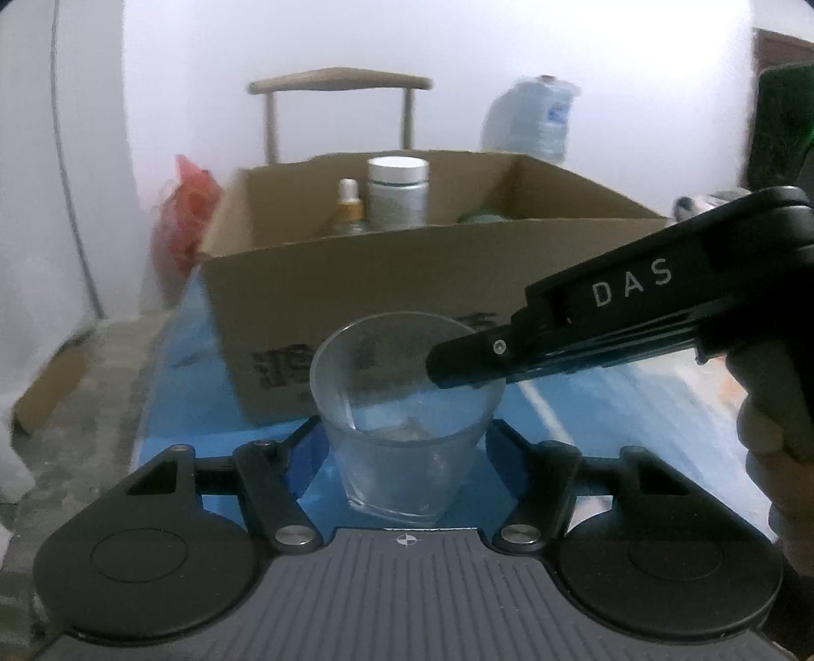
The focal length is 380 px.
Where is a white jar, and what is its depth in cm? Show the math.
Pixel: (398, 190)
Opposite edges: (366, 193), (428, 193)
Size in the image = 428 - 366 = 62 px
Physical size ≈ 5.6 cm
Depth = focal length * physical size / size in the image = 380 * 5.6 / 62 = 34.3 cm
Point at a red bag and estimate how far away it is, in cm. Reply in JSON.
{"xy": [186, 213], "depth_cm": 95.7}
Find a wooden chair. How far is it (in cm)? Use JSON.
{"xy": [341, 86], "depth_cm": 79.2}
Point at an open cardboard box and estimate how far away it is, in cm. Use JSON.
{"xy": [356, 284], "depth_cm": 17.5}
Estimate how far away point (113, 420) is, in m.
0.737
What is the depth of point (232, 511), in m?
0.157
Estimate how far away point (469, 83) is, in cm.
138.5
